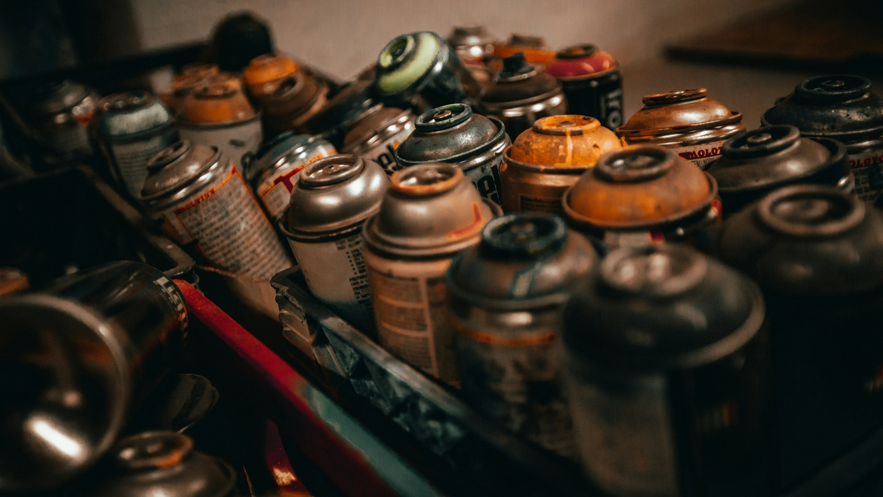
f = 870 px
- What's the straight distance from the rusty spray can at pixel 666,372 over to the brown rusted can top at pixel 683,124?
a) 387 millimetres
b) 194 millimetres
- b
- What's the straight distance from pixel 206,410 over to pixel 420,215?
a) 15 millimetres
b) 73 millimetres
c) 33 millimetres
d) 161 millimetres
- d
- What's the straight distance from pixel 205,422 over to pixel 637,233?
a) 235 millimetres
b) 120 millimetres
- a
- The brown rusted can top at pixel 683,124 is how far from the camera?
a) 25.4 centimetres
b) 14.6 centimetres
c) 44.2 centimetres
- c
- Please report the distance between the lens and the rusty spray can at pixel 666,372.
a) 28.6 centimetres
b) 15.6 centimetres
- a
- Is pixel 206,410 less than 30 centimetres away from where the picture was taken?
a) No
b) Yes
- a
